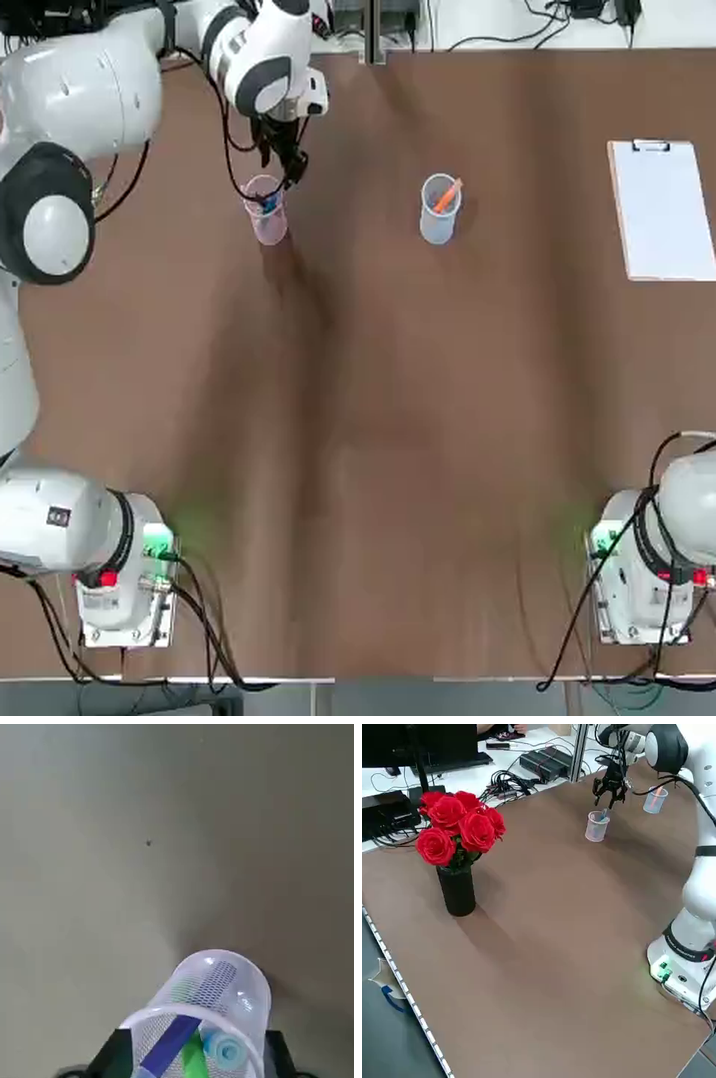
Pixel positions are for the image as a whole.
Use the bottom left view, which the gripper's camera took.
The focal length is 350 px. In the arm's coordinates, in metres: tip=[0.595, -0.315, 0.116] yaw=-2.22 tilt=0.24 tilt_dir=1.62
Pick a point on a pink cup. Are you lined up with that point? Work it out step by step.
Pink cup: pixel (245, 990)
Going straight down, the gripper lands at: (215, 1007)
Gap right in the image ≈ 0.011 m
Gap up in the image ≈ -0.007 m (as if seen from straight overhead; perspective puts the point's pixel above the landing spot)
Image right, in the arm's axes = (cos(yaw), sin(yaw)) = (cos(-2.22), sin(-2.22)) = (-0.605, -0.797)
Image up, in the arm's axes = (-sin(yaw), cos(yaw)) = (0.797, -0.605)
Move = gap right · image right + gap up · image up = 0.011 · (-0.605, -0.797) + (-0.007) · (0.797, -0.605) = (-0.012, -0.005) m
Target = tip + move = (0.595, -0.315) + (-0.012, -0.005) = (0.583, -0.320) m
Length of the move = √((-0.012)² + (-0.005)²) = 0.013 m
Lined up (within 0.02 m)? 0.013 < 0.02, so yes
